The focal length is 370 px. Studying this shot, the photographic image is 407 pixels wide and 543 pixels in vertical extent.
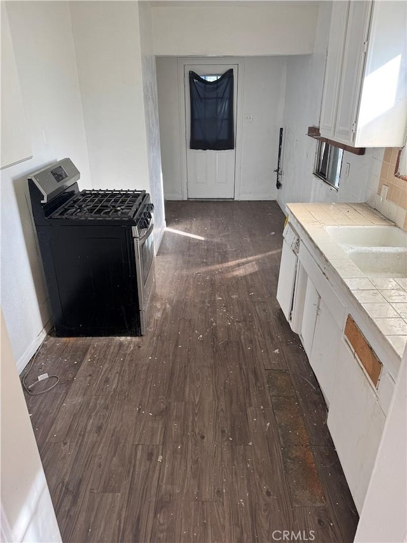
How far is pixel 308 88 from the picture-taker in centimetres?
438

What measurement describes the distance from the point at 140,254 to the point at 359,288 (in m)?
1.50

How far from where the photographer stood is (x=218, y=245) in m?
4.50

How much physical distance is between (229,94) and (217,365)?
185 inches

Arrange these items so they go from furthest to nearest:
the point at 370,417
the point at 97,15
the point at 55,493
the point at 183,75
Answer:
the point at 183,75
the point at 97,15
the point at 55,493
the point at 370,417

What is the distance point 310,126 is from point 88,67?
2.44m

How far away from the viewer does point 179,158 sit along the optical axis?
242 inches

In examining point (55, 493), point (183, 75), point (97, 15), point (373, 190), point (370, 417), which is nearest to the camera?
point (370, 417)

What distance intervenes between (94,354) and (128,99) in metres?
2.42

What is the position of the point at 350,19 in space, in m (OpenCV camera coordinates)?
(0.92, -1.58, 2.31)

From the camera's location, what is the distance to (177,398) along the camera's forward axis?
2.20 metres

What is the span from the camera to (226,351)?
8.61 feet

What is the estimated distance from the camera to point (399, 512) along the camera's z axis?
0.90 meters

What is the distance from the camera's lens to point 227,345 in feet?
8.78

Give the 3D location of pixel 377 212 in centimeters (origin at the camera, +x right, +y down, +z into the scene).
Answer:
(119, -40, 252)

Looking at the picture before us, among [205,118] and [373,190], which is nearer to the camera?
[373,190]

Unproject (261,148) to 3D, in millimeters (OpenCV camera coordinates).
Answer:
(959, -2024, 6059)

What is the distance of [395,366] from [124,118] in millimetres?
3321

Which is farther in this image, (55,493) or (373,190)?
(373,190)

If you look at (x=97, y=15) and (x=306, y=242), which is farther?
(x=97, y=15)

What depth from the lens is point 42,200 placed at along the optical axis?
2385 mm

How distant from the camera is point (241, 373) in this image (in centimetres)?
240

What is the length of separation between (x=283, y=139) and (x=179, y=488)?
5.35 metres
